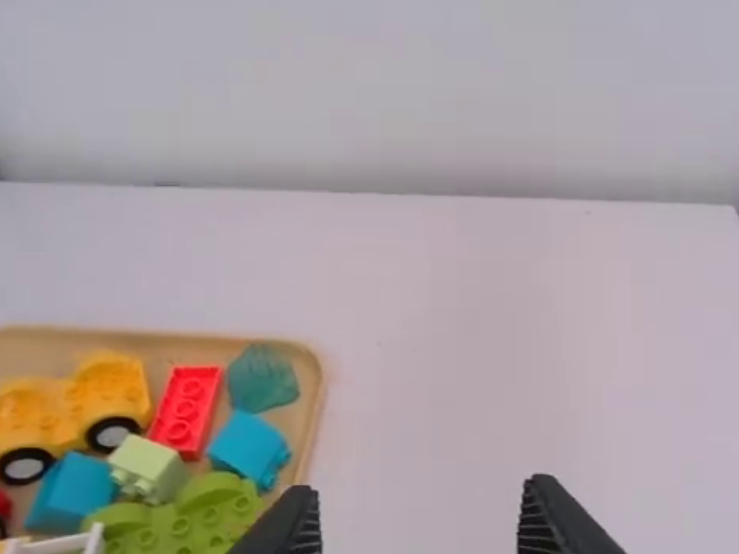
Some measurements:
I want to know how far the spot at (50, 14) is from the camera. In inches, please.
21.0 in
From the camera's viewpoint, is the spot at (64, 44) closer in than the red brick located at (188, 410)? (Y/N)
N
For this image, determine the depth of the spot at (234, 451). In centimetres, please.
33.9 cm
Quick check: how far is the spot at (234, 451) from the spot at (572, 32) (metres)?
0.395 m
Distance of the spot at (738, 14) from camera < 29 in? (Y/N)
Y
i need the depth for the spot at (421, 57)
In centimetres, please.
50.6 cm
